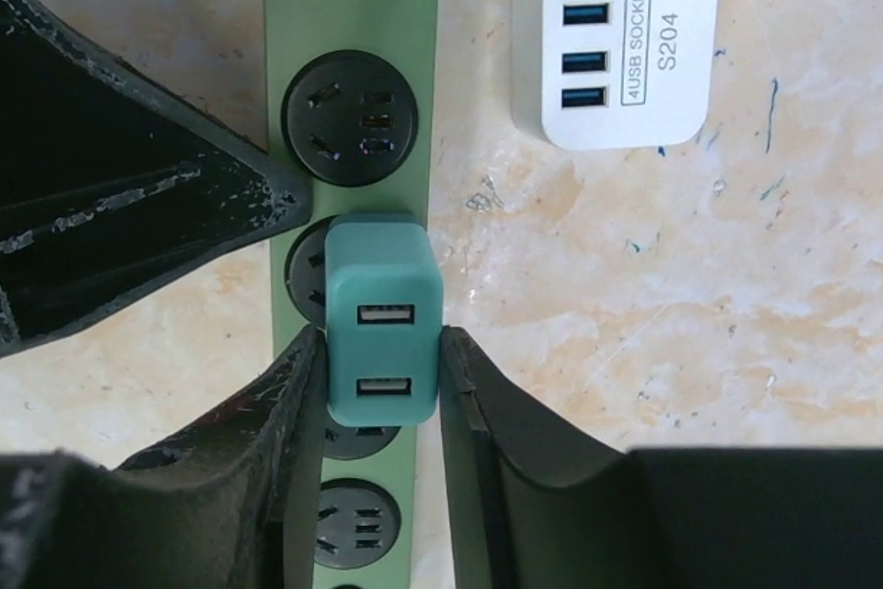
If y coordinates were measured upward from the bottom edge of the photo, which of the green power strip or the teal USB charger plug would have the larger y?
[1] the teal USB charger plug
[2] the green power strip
2
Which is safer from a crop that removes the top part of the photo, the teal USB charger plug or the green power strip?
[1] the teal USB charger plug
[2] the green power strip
1
